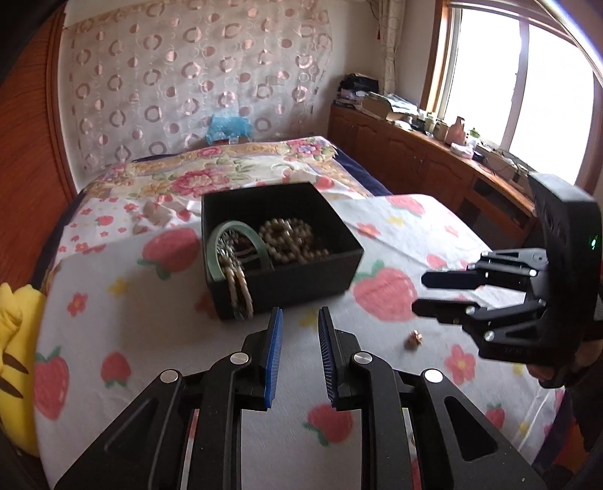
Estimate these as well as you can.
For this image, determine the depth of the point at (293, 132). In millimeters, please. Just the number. 1912
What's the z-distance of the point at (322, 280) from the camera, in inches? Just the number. 7.6
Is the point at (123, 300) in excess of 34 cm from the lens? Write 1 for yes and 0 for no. 0
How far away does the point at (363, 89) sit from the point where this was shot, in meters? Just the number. 1.611
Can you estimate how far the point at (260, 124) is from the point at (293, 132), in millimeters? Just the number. 317
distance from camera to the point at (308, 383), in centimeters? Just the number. 15.8
